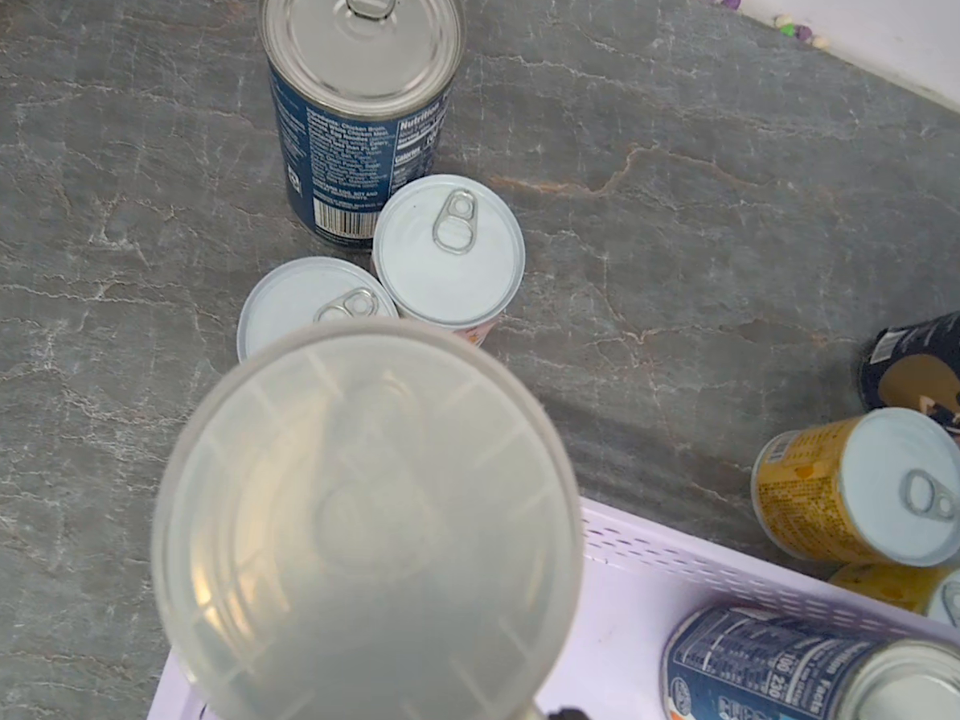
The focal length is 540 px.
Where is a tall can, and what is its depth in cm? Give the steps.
Position in the image: (361, 18)
Endpoints: (275, 102), (447, 102)
Size in the image = 447 - 275 = 172 px
Physical size: about 7.3 cm
Depth = focal length * physical size / size in the image = 540 * 7.3 / 172 = 22.9 cm
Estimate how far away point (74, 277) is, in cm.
30.2
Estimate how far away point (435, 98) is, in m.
0.23
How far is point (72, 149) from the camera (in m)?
0.31
